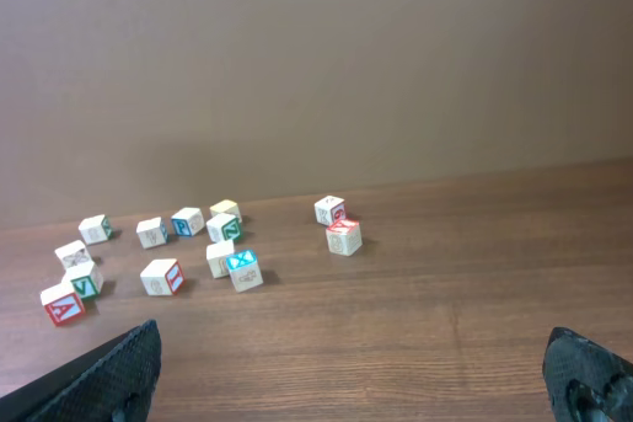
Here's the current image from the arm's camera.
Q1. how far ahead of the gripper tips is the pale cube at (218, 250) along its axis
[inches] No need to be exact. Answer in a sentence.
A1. The forward offset of the pale cube at (218, 250) from the gripper's fingertips along the gripper's axis is 13 in.

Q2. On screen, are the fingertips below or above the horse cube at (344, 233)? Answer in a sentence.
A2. The fingertips appear below the horse cube at (344, 233) in the photo.

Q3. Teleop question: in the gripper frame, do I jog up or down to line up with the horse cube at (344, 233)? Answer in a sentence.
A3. For pointing at the horse cube at (344, 233), the required vertical shift in the gripper's frame is down.

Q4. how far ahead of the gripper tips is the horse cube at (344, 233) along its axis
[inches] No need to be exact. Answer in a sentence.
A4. The forward offset of the horse cube at (344, 233) from the gripper's fingertips along the gripper's axis is 13 in.

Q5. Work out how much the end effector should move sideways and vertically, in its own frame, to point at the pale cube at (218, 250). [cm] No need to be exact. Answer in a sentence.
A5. The sideways and vertical offset from the gripper's axis to the pale cube at (218, 250) is 16 cm left and 17 cm down.

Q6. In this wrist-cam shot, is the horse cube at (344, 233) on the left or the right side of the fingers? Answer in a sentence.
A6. The horse cube at (344, 233) lies to the gripper's left.

